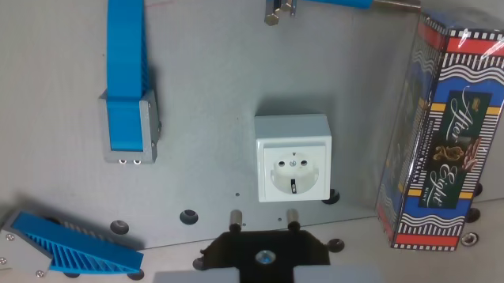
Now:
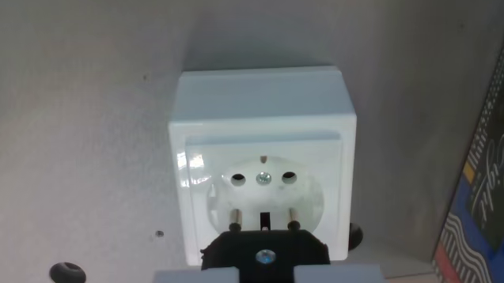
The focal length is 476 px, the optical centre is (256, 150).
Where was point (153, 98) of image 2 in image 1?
[241, 128]
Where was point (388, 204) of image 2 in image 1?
[351, 179]
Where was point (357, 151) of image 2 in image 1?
[335, 152]
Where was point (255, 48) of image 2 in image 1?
[288, 106]
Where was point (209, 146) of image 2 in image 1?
[271, 148]
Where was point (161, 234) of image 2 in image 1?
[238, 194]
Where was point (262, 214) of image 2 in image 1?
[291, 180]
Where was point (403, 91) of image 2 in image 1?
[355, 125]
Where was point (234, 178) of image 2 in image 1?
[279, 163]
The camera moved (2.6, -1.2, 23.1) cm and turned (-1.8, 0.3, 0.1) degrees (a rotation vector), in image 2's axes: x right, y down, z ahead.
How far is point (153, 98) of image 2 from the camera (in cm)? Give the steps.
Match in image 1: (241, 128)
Lens distortion: small
With the camera's turn undone = (241, 128) rotated by (1.8, -0.3, -0.1) degrees = (238, 113)
Parallax in x = 238 - 153 = 85 px
Pixels from centre = 238 - 256 = -18 px
Depth = (focal length · move right - pixels from centre · move ahead) / parallax = (476 · 2.6 - (-18) · 23.1) / 85 = (1237.6 - (-415.8)) / 85 = 1653.4 / 85 = 19.5 cm
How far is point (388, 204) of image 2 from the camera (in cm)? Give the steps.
Match in image 1: (351, 179)
Lens distortion: small
With the camera's turn undone = (351, 179) rotated by (1.8, -0.3, -0.1) degrees = (348, 164)
Parallax in x = 348 - 388 = -40 px
Pixels from centre = 348 - 256 = 92 px
Depth = (focal length · move right - pixels from centre · move ahead) / parallax = (476 · 2.6 - 92 · 23.1) / (-40) = (1237.6 - 2125.2) / (-40) = -887.6 / (-40) = 22.2 cm
